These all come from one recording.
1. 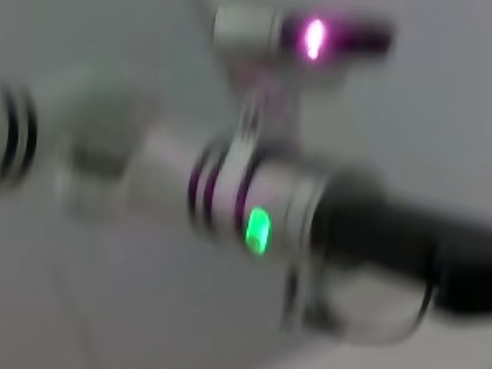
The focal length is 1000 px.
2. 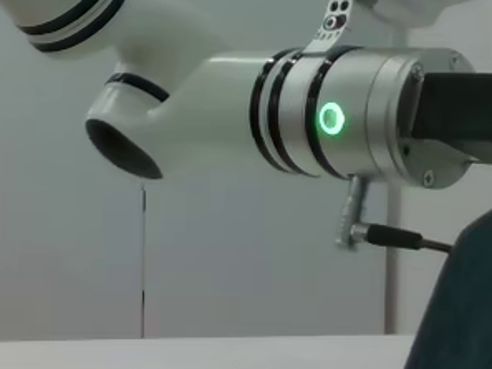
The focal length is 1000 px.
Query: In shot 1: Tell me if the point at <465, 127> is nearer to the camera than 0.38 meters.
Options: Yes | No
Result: No
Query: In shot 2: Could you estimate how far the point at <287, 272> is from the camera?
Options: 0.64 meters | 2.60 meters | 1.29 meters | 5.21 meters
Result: 1.29 meters
